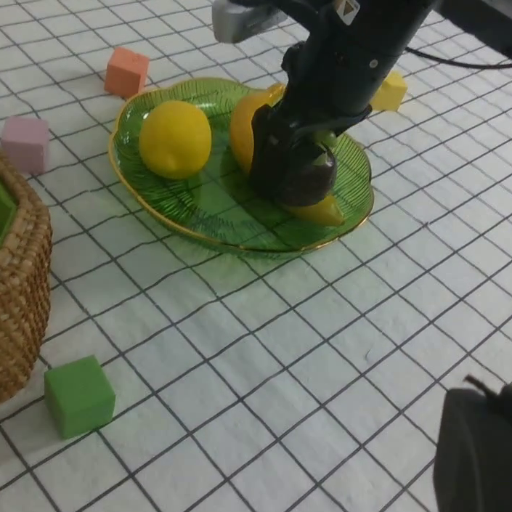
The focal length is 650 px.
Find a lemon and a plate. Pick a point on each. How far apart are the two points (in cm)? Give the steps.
Lemon: pixel (174, 128), depth: about 58.8 cm
Plate: pixel (206, 205), depth: about 60.6 cm
Gap across the image: about 7.3 cm
Depth gap = 60.6 - 58.8 = 1.8 cm
Total distance = sqrt(gap across the image^2 + depth gap^2) = sqrt(7.3^2 + 1.8^2) = 7.5 cm
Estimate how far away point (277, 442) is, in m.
0.474
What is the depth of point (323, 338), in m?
0.552
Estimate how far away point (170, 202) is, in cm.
59.6
